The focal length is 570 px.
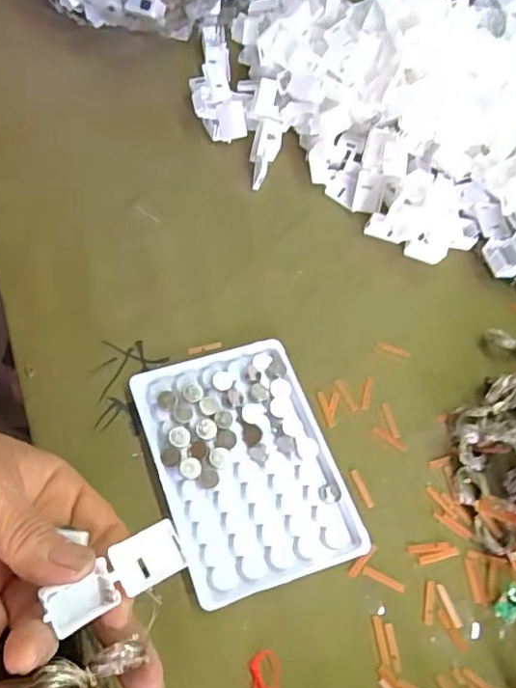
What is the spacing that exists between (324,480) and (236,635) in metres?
0.091

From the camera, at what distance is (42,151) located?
400mm

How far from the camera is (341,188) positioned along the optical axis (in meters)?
0.421

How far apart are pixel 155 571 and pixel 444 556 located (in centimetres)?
17.2

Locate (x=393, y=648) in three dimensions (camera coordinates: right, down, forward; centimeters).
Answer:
(6.4, 15.2, 28.9)

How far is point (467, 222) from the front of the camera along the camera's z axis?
1.388 ft

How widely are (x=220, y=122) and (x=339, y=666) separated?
1.158 feet

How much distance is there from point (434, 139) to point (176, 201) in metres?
0.180

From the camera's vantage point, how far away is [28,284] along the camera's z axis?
0.341 metres

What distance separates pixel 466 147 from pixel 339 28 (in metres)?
0.120

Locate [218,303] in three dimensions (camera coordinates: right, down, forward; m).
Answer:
(-0.028, -0.025, 0.362)

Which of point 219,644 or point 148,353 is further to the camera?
point 148,353

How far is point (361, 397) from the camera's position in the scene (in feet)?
1.152

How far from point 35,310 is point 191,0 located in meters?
0.251

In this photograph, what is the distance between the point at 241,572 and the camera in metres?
0.284

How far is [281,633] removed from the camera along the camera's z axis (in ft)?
0.909

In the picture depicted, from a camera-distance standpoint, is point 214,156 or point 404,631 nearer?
point 404,631

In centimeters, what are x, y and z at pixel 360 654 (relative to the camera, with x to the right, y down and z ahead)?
(4.7, 15.3, 28.4)

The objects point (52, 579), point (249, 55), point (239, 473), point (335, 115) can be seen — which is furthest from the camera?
point (249, 55)

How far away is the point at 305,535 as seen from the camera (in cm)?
30.2

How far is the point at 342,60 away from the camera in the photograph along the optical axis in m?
0.406

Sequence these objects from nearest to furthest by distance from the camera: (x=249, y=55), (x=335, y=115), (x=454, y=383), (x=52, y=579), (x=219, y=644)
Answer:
1. (x=52, y=579)
2. (x=219, y=644)
3. (x=454, y=383)
4. (x=335, y=115)
5. (x=249, y=55)
